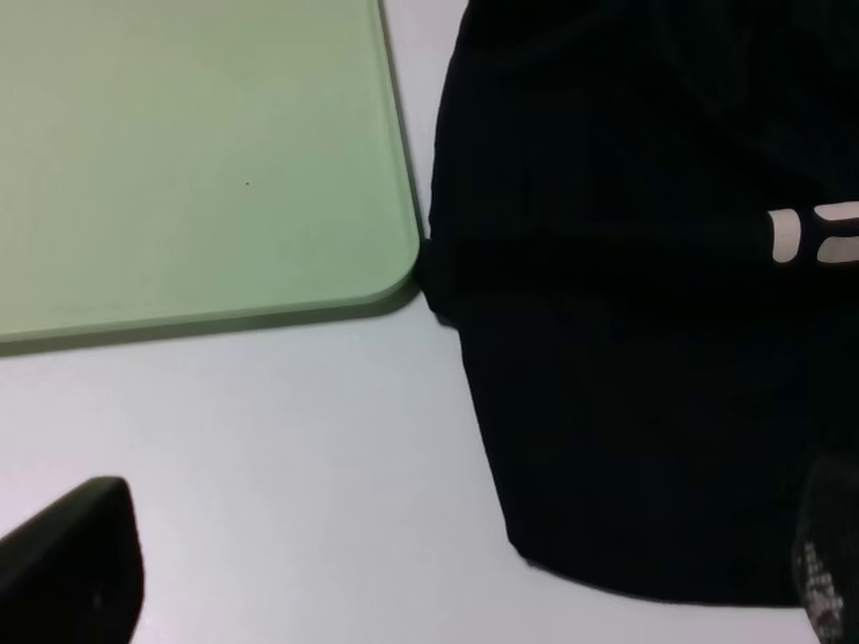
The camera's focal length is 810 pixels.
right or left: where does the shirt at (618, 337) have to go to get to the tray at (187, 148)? left
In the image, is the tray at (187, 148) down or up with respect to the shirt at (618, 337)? up
